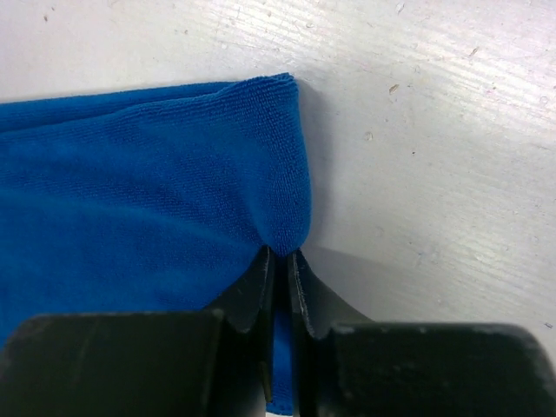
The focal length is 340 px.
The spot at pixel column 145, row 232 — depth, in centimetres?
Roughly 16.6 centimetres

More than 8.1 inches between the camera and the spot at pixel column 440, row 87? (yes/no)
No

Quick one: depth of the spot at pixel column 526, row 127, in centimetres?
Roughly 11.4 centimetres

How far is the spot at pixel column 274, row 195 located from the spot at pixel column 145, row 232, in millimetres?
Roughly 72 millimetres

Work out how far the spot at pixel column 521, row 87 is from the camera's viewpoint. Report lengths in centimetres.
Roughly 11.1 centimetres

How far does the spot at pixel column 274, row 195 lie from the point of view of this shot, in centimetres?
Roughly 13.6 centimetres

